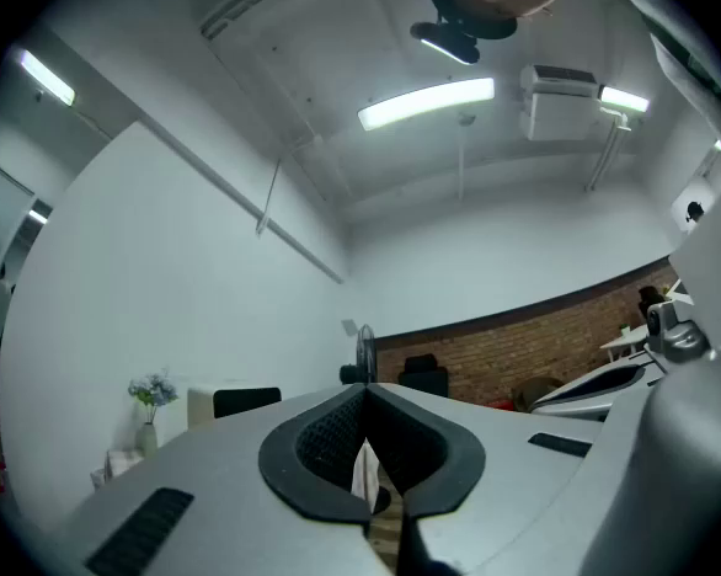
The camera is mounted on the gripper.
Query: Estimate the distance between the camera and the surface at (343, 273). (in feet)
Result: 7.4
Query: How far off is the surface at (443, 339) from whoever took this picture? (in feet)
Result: 6.1
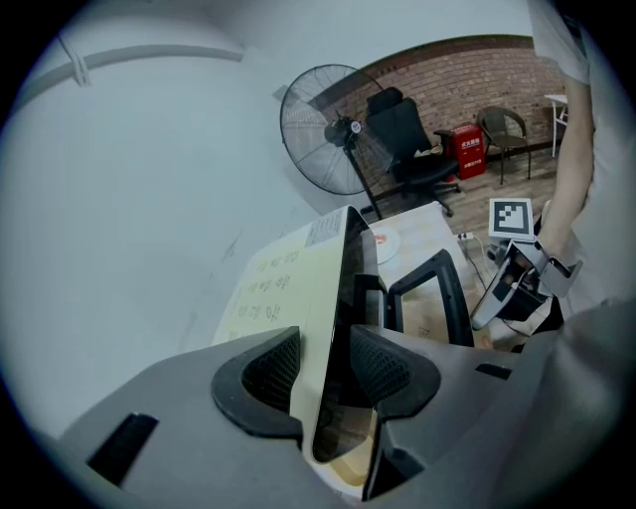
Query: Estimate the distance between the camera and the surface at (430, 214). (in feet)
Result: 1.4
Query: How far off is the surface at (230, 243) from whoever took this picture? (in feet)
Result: 1.5
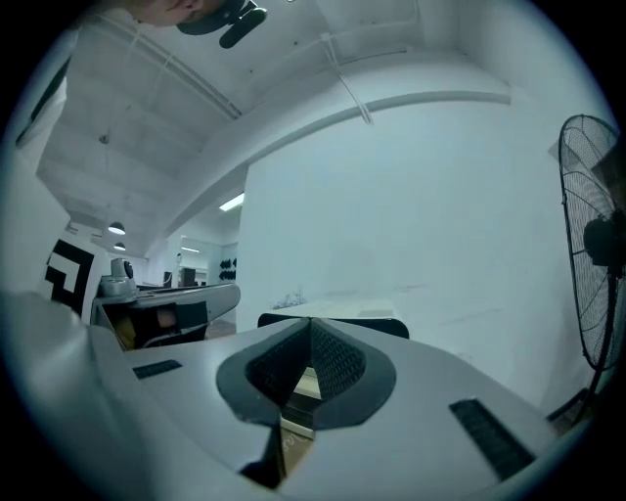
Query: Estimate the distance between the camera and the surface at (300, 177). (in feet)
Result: 2.8
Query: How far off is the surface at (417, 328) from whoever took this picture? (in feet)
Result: 1.5
